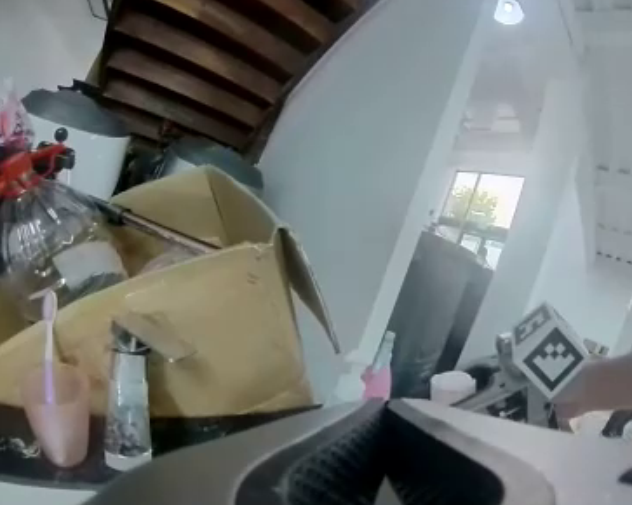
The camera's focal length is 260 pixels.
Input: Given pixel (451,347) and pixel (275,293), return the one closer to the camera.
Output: Pixel (275,293)
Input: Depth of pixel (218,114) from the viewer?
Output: 1.89 metres
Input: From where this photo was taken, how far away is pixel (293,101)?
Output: 2.09 metres
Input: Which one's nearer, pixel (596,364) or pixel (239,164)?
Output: Pixel (596,364)
